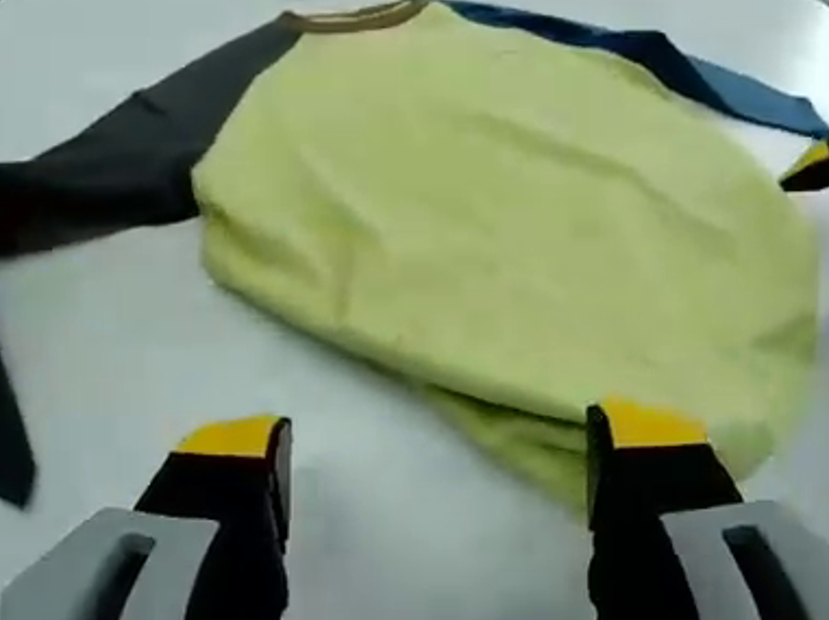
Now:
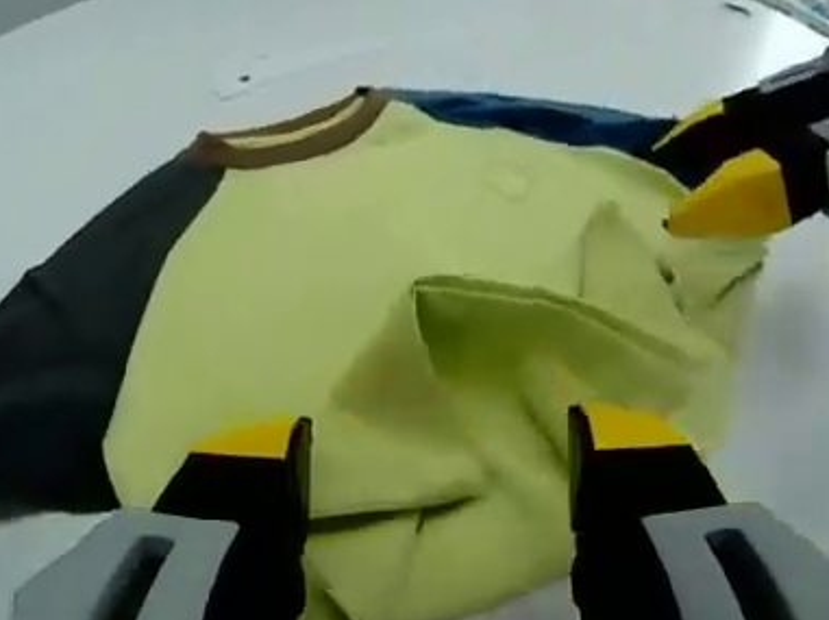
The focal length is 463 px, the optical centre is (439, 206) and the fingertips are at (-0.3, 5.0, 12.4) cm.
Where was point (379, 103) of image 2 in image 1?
[423, 3]
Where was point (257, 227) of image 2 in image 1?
[325, 75]
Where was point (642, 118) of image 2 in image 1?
[634, 31]
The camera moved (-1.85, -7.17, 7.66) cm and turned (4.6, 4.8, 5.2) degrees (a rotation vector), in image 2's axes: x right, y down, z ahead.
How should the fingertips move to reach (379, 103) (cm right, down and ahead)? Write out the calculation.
Match in image 1: (423, 3)
Lens distortion: too large to triangulate
Depth by eye ≈ 30.4 cm
Right of the camera = (x - centre x) · depth / focal length = (379 - 439) · 30.4 / 463 = -3.9 cm
Down from the camera = (y - centre y) · depth / focal length = (103 - 206) · 30.4 / 463 = -6.8 cm
Offset = (right, down, depth) - fingertips = (-3.9, -6.8, 30.4) - (-0.3, 5.0, 12.4) = (-3.6, -11.8, 18.0) cm
Between the fingers? no
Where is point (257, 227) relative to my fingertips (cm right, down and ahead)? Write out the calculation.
Match in image 1: (325, 75)
Lens distortion: too large to triangulate
Depth by eye ≈ 22.0 cm
Right of the camera ≈ -9.1 cm
Down from the camera ≈ 1.1 cm
Offset = (right, down, depth) - fingertips = (-9.1, 1.1, 22.0) - (-0.3, 5.0, 12.4) = (-8.8, -3.9, 9.6) cm
Between the fingers? no
